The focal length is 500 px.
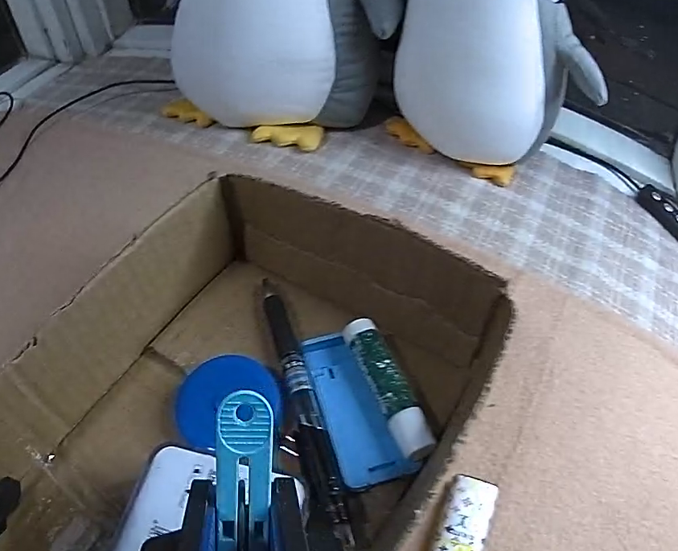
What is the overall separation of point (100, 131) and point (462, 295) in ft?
1.217

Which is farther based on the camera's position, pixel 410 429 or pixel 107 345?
pixel 107 345

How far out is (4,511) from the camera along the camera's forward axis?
170 mm

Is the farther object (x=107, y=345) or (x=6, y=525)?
(x=107, y=345)

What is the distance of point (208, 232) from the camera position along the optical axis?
267 mm

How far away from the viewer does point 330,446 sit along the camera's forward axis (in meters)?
0.207

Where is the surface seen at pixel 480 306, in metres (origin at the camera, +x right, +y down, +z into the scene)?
(0.064, 0.012, 0.219)

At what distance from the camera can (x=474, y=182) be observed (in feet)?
1.192

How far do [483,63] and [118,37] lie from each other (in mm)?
497

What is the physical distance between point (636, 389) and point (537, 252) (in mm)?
111

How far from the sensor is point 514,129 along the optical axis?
1.075 feet

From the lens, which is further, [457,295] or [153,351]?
[153,351]

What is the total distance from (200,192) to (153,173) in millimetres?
143

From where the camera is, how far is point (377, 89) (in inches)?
15.47

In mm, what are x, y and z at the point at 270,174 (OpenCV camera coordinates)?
(-48, -75, 363)

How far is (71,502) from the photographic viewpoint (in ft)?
0.631

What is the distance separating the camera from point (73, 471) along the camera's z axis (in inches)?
8.01
